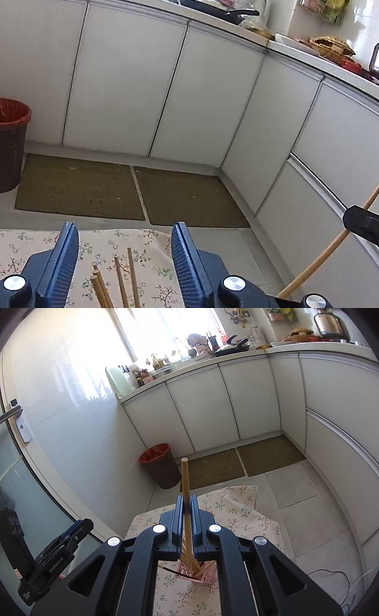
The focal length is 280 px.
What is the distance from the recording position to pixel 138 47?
104.3cm

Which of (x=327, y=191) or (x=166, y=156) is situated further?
(x=166, y=156)

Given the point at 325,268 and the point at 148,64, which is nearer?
the point at 325,268

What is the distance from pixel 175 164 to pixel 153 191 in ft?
0.717

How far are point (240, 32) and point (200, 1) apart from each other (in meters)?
0.260

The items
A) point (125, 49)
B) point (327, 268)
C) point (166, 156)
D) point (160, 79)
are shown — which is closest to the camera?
point (327, 268)

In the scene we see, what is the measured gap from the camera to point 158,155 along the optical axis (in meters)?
1.347

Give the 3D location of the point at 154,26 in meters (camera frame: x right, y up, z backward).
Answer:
(-0.118, 0.500, -1.020)

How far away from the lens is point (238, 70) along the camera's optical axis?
4.063ft

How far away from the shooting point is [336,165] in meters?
0.854

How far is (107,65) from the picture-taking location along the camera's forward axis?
40.80 inches

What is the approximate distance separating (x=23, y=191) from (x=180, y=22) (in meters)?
0.908

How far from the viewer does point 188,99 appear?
1.234m

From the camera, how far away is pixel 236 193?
1.397 metres

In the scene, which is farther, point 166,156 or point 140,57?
point 166,156

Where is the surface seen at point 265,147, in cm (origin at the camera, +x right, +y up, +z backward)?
(33.4, 3.1, -120.0)

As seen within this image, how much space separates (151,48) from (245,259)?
91.9 centimetres

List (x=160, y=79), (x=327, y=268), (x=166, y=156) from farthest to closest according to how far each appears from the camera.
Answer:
(x=166, y=156) > (x=160, y=79) > (x=327, y=268)

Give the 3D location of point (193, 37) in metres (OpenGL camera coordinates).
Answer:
(0.033, 0.477, -1.095)

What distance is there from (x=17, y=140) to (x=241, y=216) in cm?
103.2

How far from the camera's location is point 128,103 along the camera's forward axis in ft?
3.782

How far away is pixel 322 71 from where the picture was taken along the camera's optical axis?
0.929 metres

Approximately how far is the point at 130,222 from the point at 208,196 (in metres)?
0.470
